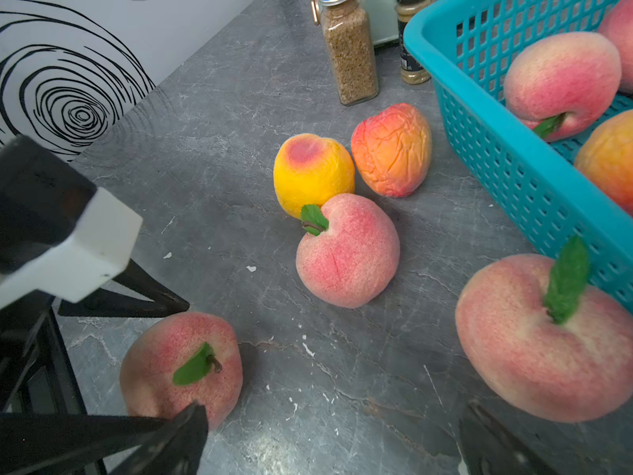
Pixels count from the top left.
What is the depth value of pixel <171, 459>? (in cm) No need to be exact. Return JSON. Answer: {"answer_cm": 7}
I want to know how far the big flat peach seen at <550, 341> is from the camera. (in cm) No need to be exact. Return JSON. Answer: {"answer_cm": 11}
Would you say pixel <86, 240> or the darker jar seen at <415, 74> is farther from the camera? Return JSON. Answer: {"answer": "darker jar seen at <415, 74>"}
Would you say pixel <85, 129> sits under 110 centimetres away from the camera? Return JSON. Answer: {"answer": true}
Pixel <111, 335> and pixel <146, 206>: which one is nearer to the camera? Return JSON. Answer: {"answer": "pixel <111, 335>"}
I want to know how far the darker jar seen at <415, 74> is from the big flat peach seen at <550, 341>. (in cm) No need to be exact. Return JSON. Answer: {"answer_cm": 30}
